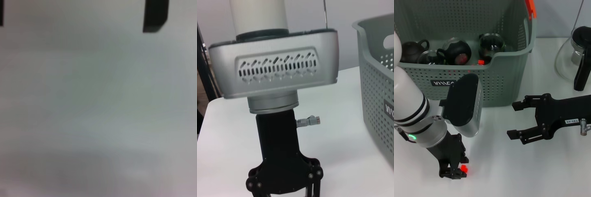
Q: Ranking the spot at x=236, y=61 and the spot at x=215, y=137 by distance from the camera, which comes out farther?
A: spot at x=215, y=137
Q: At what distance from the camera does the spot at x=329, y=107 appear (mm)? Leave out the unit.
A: 571
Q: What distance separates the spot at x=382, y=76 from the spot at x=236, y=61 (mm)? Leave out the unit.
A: 205
